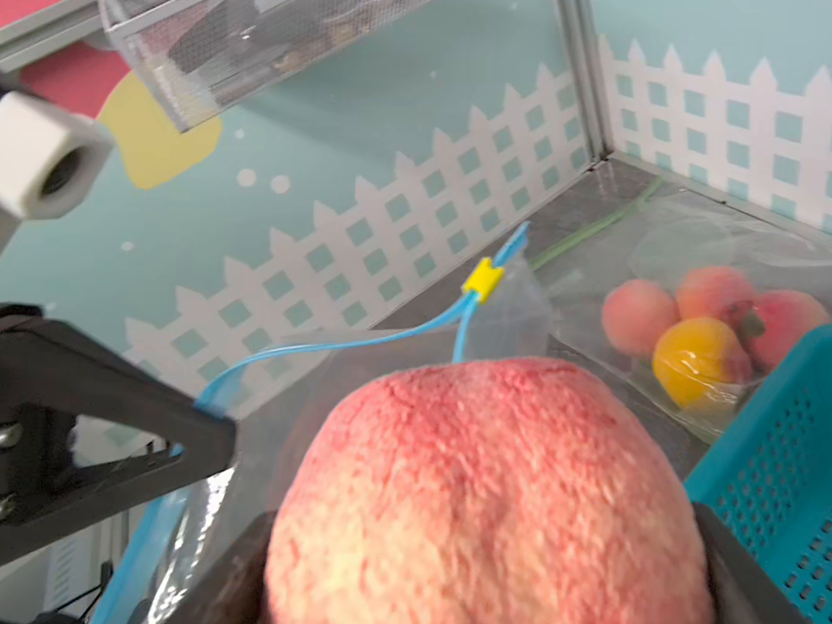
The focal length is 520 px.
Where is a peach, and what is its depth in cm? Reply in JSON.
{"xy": [484, 550], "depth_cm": 6.8}
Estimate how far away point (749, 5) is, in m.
0.519
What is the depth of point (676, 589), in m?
0.072
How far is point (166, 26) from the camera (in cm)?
37.5
